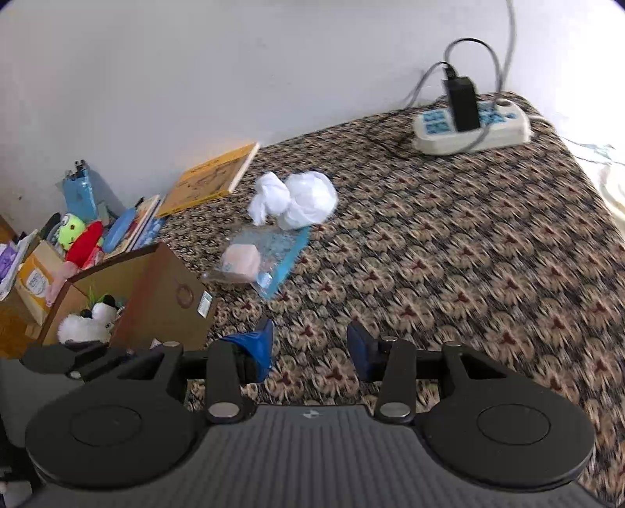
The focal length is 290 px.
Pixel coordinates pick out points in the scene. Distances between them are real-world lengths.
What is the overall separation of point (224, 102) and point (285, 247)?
0.433m

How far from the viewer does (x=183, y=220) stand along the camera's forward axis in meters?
0.564

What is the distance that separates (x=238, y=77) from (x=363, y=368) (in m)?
0.621

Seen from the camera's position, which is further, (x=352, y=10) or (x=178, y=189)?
(x=178, y=189)

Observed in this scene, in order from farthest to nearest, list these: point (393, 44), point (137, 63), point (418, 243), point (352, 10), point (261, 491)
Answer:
1. point (137, 63)
2. point (393, 44)
3. point (352, 10)
4. point (418, 243)
5. point (261, 491)

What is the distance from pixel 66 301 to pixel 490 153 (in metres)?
0.724

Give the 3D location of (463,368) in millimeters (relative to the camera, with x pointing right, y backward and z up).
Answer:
(41, -68, -31)

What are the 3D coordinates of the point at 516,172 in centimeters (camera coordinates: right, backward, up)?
(25.2, -28.4, 10.0)

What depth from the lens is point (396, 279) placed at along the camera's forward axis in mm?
270

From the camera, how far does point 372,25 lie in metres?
0.395

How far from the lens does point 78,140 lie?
0.700 metres

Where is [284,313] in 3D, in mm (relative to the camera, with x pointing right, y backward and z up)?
(-29, -301, -62)

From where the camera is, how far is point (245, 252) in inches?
13.94

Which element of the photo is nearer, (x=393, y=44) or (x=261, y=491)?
(x=261, y=491)

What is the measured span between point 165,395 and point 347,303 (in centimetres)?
23.0

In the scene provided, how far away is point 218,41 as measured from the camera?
0.457 m

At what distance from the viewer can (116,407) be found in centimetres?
4.8

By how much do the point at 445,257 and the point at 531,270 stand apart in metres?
0.087

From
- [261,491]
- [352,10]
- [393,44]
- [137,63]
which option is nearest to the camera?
[261,491]

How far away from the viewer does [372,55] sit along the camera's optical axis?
1.447 ft

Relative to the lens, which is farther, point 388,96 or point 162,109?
point 162,109

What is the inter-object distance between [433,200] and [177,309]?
0.312m

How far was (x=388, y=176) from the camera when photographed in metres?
0.379
